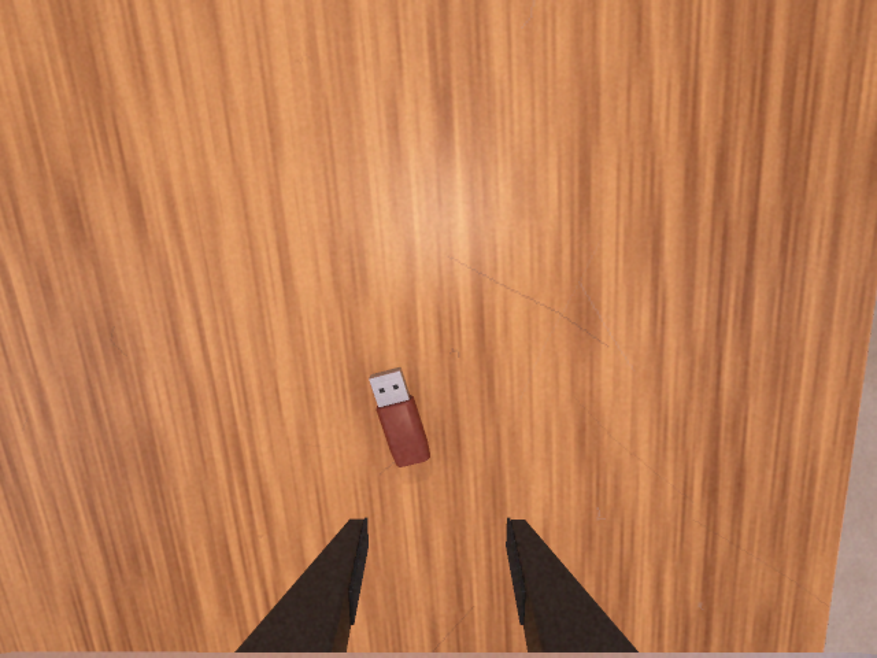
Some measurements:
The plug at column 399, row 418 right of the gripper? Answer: nope
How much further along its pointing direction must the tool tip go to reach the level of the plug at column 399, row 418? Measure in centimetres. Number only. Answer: 7.4
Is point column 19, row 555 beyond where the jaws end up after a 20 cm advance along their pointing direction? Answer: nope
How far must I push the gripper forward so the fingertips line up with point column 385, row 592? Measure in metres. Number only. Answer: 0.084
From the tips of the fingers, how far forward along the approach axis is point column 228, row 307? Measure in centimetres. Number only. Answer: 8.4
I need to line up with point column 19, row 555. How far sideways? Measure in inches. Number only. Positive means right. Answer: -6.9
